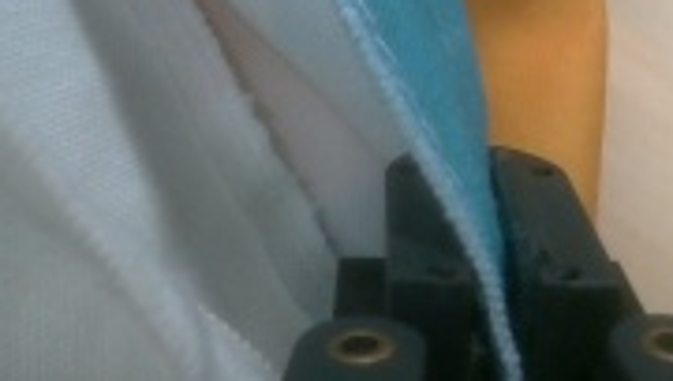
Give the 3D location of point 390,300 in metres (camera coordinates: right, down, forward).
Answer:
(0.006, 0.011, 0.080)

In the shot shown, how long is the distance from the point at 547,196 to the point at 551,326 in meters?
0.022

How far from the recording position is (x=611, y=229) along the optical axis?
0.222 metres

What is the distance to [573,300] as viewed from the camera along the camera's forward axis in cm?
7.7

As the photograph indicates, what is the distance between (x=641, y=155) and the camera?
0.239m

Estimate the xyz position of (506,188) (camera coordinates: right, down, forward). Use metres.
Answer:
(0.021, 0.000, 0.098)

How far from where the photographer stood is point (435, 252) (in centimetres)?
8.5

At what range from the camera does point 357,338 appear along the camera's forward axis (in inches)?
2.90

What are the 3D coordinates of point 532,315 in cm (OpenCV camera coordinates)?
(1.9, 1.2, 7.8)

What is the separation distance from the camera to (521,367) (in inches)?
3.19

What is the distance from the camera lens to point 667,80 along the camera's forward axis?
0.258 meters

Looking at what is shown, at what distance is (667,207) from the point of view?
0.229 m

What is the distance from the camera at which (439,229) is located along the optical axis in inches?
3.54
